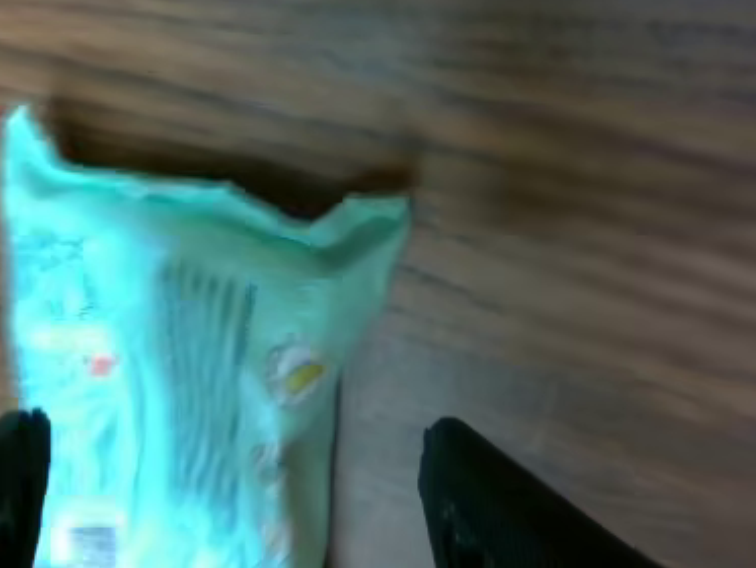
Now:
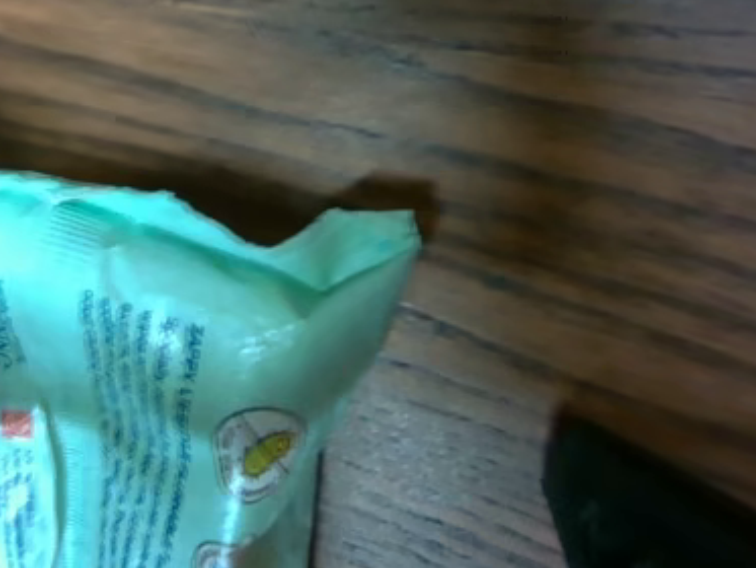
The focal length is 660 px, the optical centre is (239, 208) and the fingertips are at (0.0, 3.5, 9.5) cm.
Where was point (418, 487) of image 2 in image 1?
[412, 399]
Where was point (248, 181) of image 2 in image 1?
[277, 169]
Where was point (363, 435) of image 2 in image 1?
[371, 362]
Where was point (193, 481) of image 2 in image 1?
[246, 401]
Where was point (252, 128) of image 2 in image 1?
[278, 128]
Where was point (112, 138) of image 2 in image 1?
[166, 138]
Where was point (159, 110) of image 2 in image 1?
[202, 116]
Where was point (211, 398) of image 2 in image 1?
[260, 339]
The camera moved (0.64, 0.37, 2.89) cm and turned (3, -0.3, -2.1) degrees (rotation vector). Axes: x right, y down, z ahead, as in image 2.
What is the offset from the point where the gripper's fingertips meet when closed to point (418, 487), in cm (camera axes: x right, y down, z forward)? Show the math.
Match in image 1: (412, 399)
Lens distortion: small
Without the rotation = (412, 399) rotated by (-3, 0.3, 2.1) degrees = (411, 444)
Shift in y = 444 - 487 = -43 px
Pixels from centre = 444 - 208 = 236 px
Depth = (focal length * move down - pixels from centre * move ahead) / shift = (660 * 0.37 - 236 * 2.89) / (-43) = (244.2 - 682.04) / (-43) = -437.84 / (-43) = 10.2 cm
Right of the camera = (x - centre x) * depth / focal length = (418 - 239) * 10.2 / 660 = 2.8 cm
Down from the camera = (y - centre y) * depth / focal length = (487 - 208) * 10.2 / 660 = 4.3 cm
From the fingertips = (right, down, depth) - fingertips = (2.8, 4.3, 10.2) - (0.0, 3.5, 9.5) = (2.8, 0.8, 0.7) cm
If I closed now, would that point be between the fingertips? maybe
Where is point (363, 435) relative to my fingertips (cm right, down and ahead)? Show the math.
Match in image 1: (371, 362)
Lens distortion: small
Without the rotation = (371, 362) rotated by (-3, 0.3, 2.1) degrees = (370, 404)
Shift in y = 404 - 435 = -31 px
Pixels from centre = 404 - 208 = 196 px
Depth = (focal length * move down - pixels from centre * move ahead) / shift = (660 * 0.37 - 196 * 2.89) / (-31) = (244.2 - 566.44) / (-31) = -322.24 / (-31) = 10.4 cm
Right of the camera = (x - centre x) * depth / focal length = (363 - 239) * 10.4 / 660 = 2.0 cm
Down from the camera = (y - centre y) * depth / focal length = (435 - 208) * 10.4 / 660 = 3.6 cm
From the fingertips = (right, down, depth) - fingertips = (2.0, 3.6, 10.4) - (0.0, 3.5, 9.5) = (2.0, 0.1, 0.9) cm
If I closed now, would that point be between the fingertips? maybe
